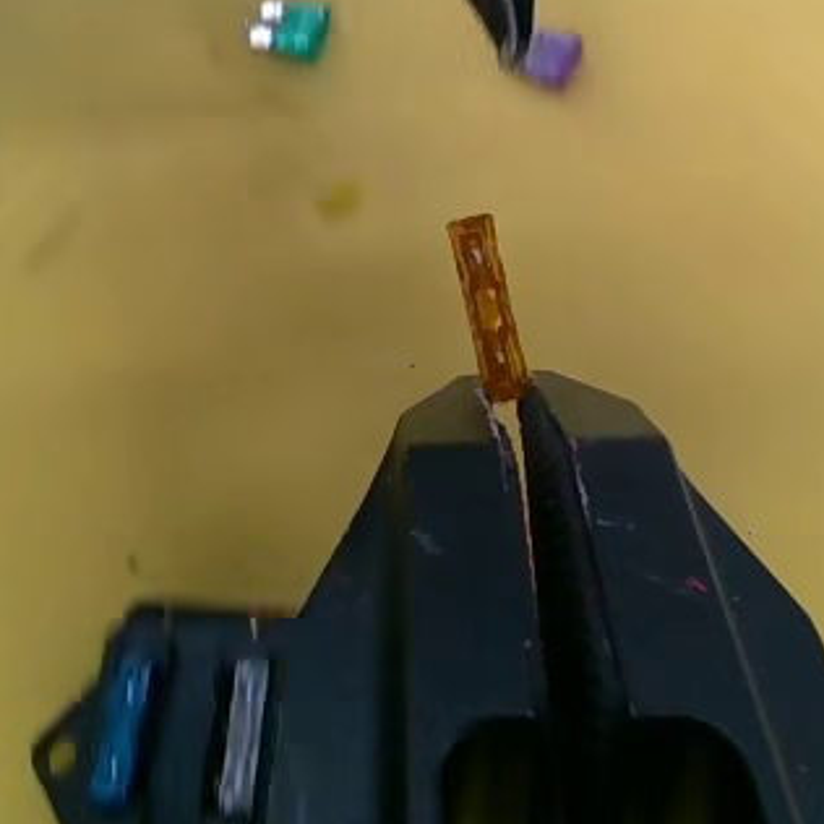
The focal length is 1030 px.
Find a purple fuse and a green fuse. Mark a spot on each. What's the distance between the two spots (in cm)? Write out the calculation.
Purple fuse: pixel (551, 56), depth ≈ 26.1 cm
Green fuse: pixel (290, 29), depth ≈ 25.3 cm
Gap across the image ≈ 6.6 cm
Depth gap = 26.1 − 25.3 = 0.8 cm
Distance = √(gap across the image² + depth gap²) = √(6.6² + 0.8²) = 6.6 cm
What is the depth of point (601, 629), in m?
0.06
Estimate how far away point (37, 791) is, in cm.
16.6
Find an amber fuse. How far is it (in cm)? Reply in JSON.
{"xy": [486, 309], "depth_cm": 10.4}
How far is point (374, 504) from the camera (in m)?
0.08
